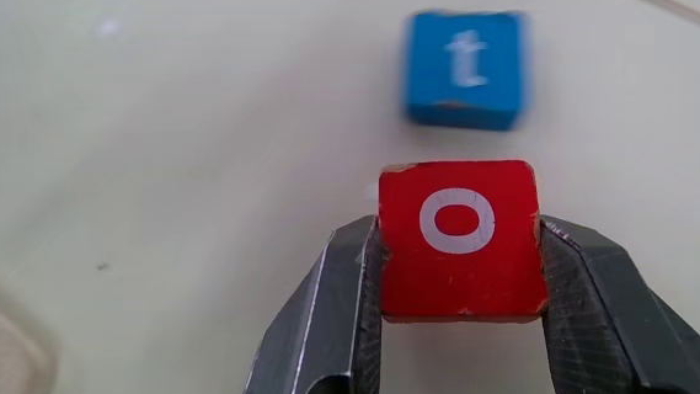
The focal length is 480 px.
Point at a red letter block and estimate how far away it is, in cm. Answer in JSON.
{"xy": [457, 219], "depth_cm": 9.8}
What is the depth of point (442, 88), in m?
0.121
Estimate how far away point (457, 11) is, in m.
0.147
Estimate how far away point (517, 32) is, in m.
0.128
